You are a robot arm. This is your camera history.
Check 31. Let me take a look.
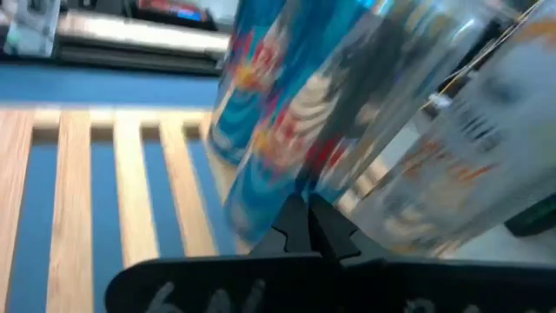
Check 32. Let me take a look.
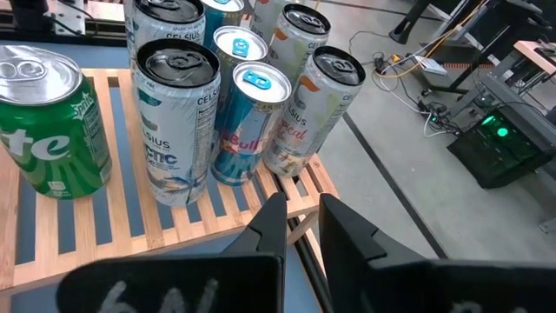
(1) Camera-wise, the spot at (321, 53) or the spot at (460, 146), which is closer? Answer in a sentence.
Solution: Between the spot at (321, 53) and the spot at (460, 146), the one closer to the camera is the spot at (321, 53).
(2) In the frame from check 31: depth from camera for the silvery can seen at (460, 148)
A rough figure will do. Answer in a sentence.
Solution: The silvery can seen at (460, 148) has a depth from the camera of 12cm.
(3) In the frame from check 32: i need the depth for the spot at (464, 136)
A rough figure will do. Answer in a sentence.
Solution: The camera is separated from the spot at (464, 136) by 232cm.
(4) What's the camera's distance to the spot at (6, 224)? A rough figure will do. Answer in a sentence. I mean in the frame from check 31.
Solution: Judging by eye, the spot at (6, 224) is 12cm from the camera.
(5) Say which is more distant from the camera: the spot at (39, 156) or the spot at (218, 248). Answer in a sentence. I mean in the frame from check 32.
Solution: From the camera's viewpoint, the farther of the spot at (39, 156) and the spot at (218, 248) is the spot at (218, 248).
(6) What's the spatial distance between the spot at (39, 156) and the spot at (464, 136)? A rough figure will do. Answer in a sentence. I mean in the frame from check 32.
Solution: As the crow flies, the spot at (39, 156) to the spot at (464, 136) is 273cm.
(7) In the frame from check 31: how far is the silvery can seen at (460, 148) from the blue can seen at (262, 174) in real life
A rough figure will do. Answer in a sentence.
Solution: From the blue can seen at (262, 174) to the silvery can seen at (460, 148) it is 9cm.
